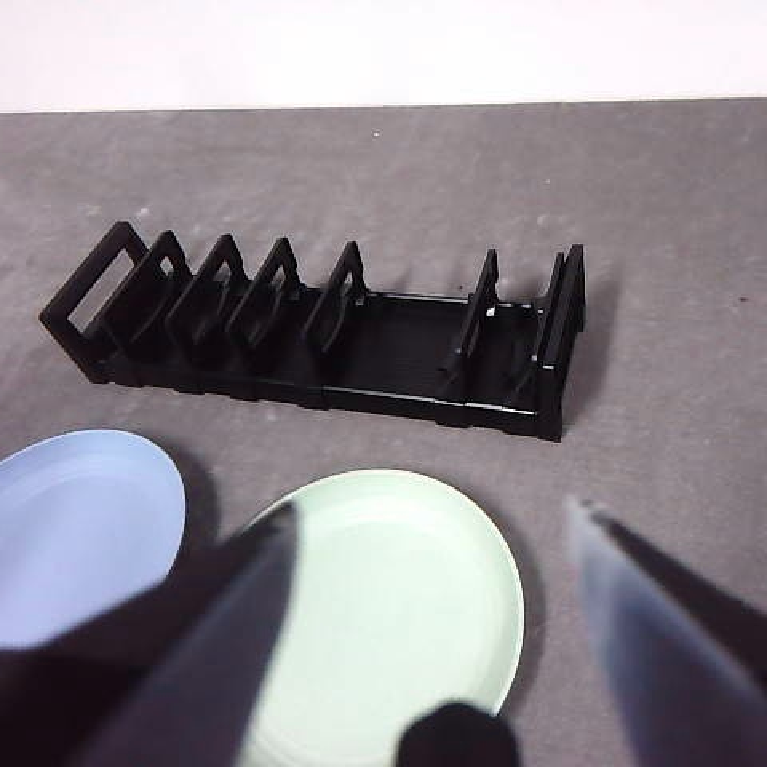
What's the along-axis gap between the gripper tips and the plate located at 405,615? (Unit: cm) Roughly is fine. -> Close to 24 centimetres.
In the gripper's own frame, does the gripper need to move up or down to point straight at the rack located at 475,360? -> To aim directly at the rack located at 475,360, the end effector must shift, in its own frame, down.
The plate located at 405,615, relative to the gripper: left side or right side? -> Pretty sure it's left.
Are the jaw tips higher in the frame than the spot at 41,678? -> Yes.
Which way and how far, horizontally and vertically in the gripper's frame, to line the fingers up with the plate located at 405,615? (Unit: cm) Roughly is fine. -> Go 3 centimetres to the left and 22 centimetres down.
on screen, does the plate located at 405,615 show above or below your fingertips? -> The plate located at 405,615 appears below the fingertips in the image.
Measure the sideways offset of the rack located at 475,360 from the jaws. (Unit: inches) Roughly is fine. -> Roughly 1 inch right.
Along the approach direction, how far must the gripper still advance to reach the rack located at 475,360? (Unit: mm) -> About 398 millimetres along the axis.
